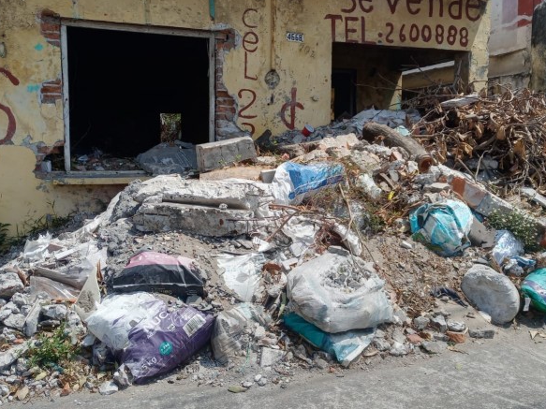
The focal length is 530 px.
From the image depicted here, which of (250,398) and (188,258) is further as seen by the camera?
(188,258)

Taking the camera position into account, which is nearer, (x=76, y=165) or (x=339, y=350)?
(x=339, y=350)

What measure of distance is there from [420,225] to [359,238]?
65cm

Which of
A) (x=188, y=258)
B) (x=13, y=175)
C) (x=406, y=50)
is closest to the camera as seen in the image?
(x=188, y=258)

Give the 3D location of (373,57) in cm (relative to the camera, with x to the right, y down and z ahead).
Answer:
(192, -282, 1006)

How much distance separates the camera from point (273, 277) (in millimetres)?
4059

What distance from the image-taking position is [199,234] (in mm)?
4380

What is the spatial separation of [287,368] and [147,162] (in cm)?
339

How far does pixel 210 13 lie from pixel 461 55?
3.86m

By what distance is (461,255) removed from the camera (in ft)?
15.2

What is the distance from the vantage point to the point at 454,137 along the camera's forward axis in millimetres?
6011

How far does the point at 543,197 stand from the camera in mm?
5472

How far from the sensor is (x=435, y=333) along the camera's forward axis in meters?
3.87

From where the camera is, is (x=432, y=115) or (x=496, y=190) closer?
(x=496, y=190)

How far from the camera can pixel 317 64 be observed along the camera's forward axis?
6.64 metres

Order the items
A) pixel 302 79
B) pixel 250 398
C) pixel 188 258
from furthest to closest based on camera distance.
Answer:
pixel 302 79 → pixel 188 258 → pixel 250 398

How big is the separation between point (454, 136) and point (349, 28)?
1986 mm

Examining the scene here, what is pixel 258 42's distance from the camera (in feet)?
20.6

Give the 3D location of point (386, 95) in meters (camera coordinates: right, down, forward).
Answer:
(2.24, -2.15, 10.37)

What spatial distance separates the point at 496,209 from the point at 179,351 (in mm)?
3229

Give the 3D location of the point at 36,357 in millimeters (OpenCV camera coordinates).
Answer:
(-1440, 940, 3370)

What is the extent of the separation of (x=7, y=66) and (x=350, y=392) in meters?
4.55

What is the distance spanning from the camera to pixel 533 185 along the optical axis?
18.4 feet
